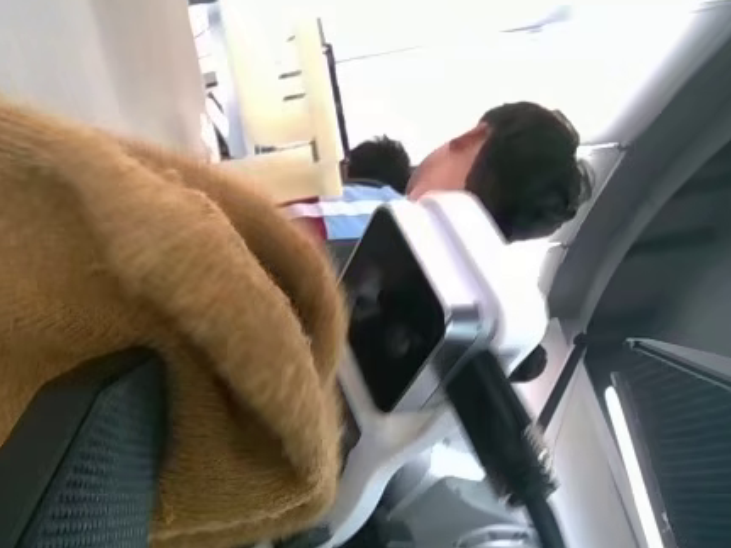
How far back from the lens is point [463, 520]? 22.7 centimeters
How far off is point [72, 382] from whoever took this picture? 7.5 centimeters
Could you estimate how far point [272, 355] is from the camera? 8.8 centimeters
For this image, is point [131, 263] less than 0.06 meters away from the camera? No
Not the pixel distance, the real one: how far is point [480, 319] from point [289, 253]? 6.3 centimeters
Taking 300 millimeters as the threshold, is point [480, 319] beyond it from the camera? No
